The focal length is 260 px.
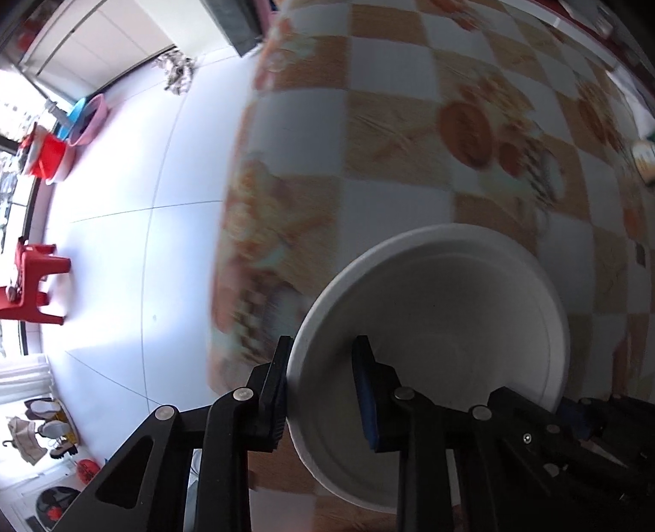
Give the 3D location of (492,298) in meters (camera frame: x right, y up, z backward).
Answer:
(0.084, -0.016, -0.115)

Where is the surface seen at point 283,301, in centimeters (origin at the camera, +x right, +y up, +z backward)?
(-2.2, -1.8, -13.0)

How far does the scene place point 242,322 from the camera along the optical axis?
0.131m

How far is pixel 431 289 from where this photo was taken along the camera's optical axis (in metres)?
0.120

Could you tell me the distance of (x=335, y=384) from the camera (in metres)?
0.116

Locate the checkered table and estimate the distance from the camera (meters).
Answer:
(397, 127), 0.133 meters

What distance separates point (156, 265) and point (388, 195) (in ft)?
3.170

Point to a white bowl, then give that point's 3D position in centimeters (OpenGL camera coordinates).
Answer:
[449,329], at (6.5, -3.3, -12.8)

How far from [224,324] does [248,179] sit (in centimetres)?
8.1

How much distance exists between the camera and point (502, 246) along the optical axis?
9.5 centimetres

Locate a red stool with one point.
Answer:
(29, 281)

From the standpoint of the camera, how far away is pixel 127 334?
0.830m

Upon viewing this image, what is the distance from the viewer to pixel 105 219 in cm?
90.0

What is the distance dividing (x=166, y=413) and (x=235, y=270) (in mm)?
83

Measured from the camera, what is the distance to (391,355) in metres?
0.131

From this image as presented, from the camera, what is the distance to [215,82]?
2.849 ft

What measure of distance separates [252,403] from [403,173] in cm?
12.7
